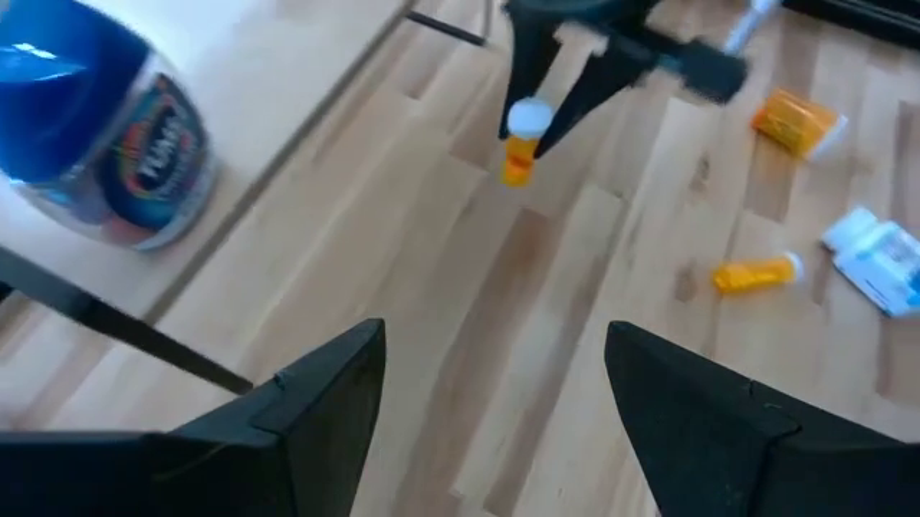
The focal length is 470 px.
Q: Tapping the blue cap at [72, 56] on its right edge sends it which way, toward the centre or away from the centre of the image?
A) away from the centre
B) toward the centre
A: A
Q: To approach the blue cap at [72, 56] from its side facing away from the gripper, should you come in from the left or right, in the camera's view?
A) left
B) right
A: A
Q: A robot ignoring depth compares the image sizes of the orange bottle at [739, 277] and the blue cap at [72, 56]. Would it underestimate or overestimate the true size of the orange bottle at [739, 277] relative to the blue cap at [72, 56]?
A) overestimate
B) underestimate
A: B
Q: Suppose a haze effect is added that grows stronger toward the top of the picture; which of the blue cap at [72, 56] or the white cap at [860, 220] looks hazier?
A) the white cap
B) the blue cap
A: B
